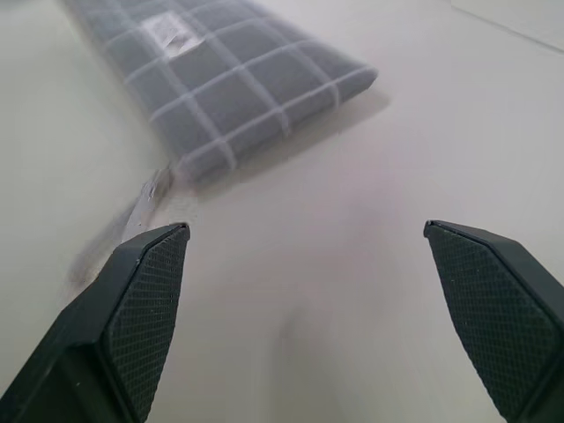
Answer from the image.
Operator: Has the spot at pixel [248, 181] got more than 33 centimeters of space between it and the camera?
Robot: nope
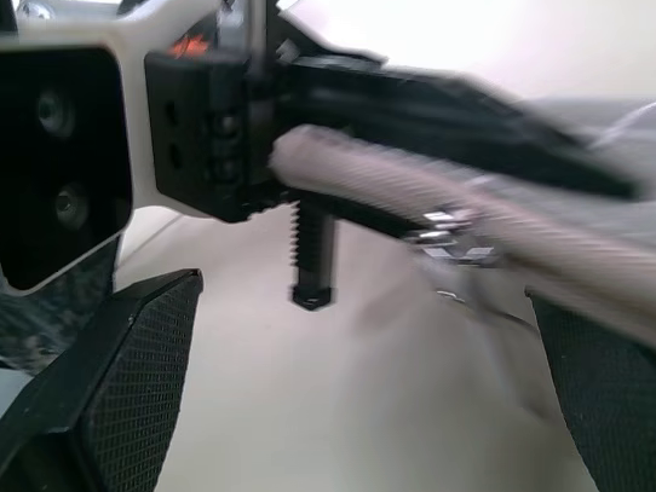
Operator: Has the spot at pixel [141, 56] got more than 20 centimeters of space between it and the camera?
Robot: nope
